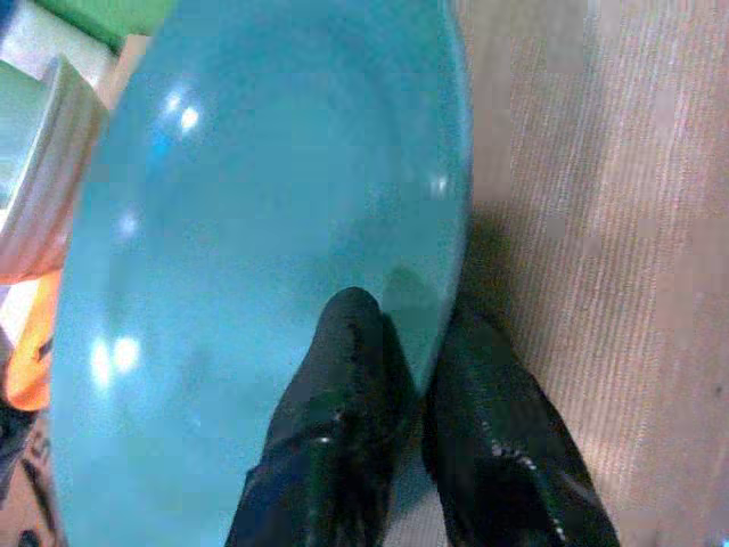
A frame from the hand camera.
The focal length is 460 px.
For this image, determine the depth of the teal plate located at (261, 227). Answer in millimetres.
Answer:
approx. 150 millimeters
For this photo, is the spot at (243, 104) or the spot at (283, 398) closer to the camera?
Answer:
the spot at (283, 398)
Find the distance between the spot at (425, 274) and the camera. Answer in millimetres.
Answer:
approx. 81 millimeters
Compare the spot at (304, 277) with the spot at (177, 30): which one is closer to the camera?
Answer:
the spot at (304, 277)
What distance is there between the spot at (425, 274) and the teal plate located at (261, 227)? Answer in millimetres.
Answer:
approx. 84 millimeters
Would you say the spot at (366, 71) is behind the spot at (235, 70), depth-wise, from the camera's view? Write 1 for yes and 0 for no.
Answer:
0
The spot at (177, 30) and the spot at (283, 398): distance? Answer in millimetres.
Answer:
approx. 177 millimeters
